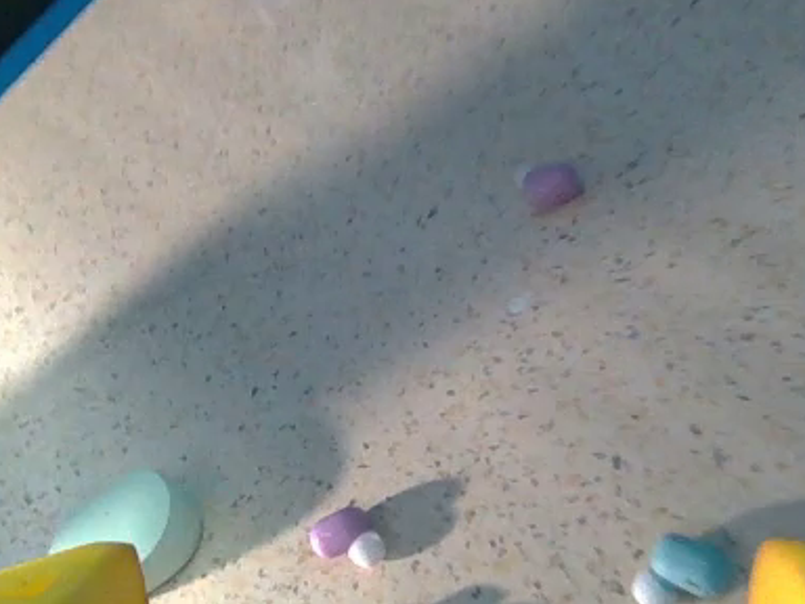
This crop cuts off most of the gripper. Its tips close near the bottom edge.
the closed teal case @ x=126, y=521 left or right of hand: left
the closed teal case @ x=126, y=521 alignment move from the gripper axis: 0.116 m to the left and 0.142 m down
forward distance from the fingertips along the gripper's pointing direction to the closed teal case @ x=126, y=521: 0.164 m
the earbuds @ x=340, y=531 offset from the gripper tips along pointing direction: 0.143 m
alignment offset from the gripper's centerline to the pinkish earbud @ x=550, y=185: 0.043 m to the right and 0.036 m down
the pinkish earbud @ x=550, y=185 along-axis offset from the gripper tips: 0.235 m
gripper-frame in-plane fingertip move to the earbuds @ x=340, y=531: 0.033 m to the left and 0.127 m down
